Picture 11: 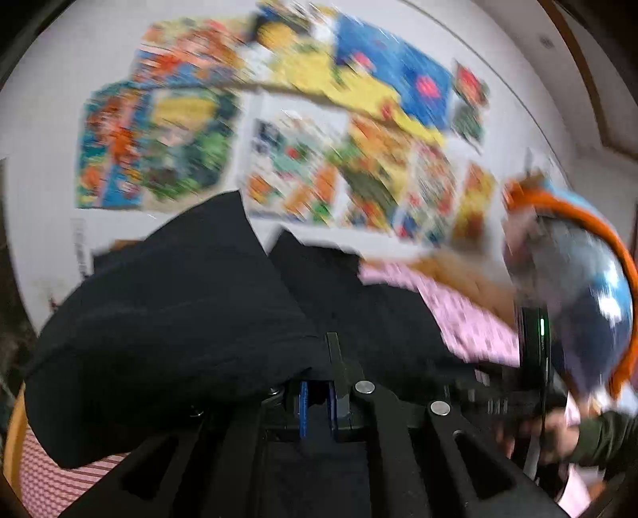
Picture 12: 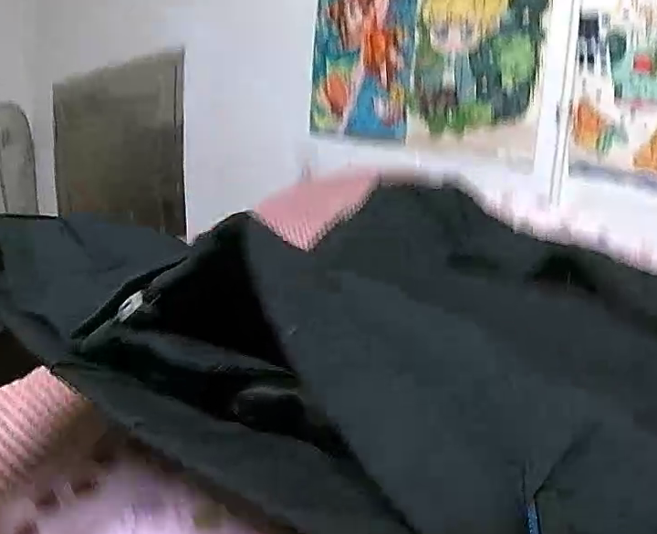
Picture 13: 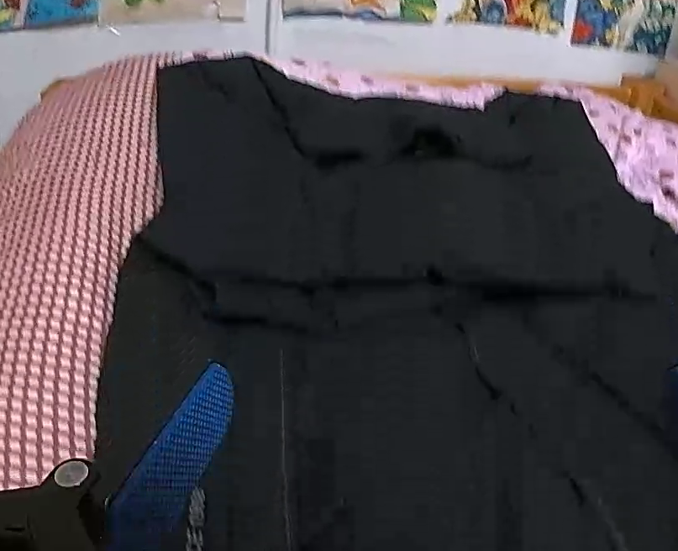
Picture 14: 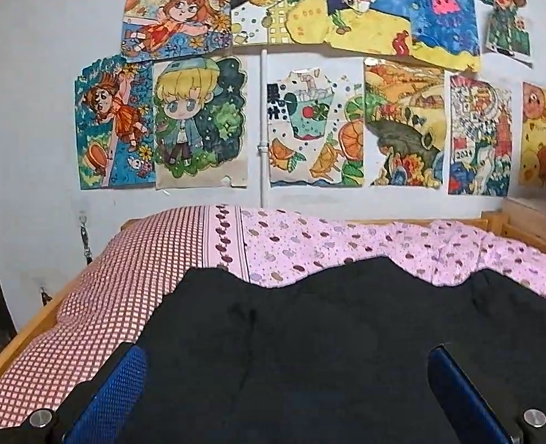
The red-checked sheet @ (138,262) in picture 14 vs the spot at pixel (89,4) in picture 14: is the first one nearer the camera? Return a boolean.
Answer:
true
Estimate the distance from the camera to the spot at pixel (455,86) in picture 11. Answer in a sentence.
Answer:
The spot at pixel (455,86) in picture 11 sits about 61 cm away.
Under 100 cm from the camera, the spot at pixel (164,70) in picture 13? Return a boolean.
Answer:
true
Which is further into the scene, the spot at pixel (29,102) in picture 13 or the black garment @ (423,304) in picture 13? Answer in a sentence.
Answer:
The spot at pixel (29,102) in picture 13 is the more distant one.
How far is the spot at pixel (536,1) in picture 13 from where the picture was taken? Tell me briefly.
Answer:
About 78 cm.
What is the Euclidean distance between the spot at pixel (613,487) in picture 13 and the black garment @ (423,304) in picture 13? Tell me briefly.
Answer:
They're about 18 cm apart.
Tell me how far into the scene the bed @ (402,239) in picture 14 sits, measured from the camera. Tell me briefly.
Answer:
Looks like 72 cm.
